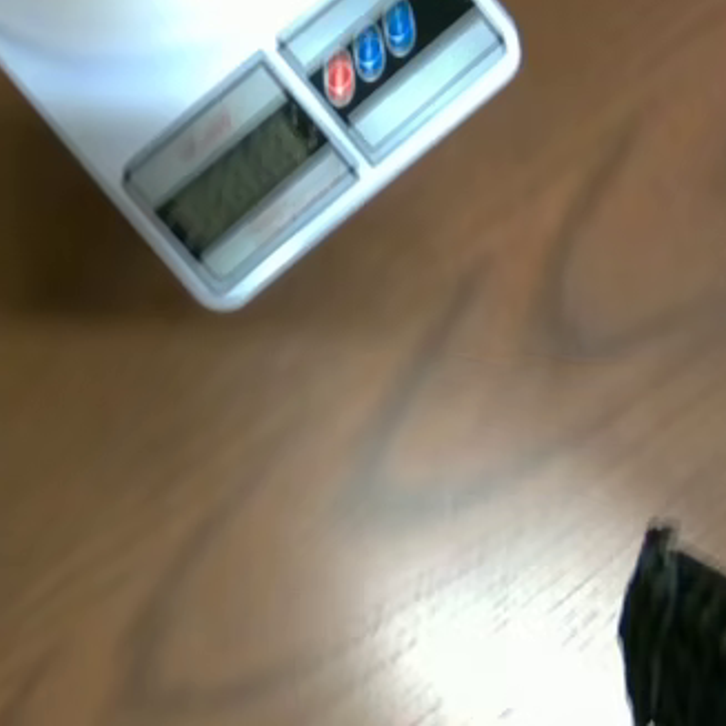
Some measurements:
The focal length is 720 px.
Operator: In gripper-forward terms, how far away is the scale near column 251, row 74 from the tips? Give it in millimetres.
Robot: 200 mm
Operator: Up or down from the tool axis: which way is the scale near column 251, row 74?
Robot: up
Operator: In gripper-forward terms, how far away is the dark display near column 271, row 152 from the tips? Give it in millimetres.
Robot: 189 mm
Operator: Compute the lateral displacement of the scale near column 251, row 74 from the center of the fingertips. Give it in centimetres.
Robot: 1.7 cm left
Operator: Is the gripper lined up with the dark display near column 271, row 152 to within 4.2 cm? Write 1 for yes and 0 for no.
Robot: 1
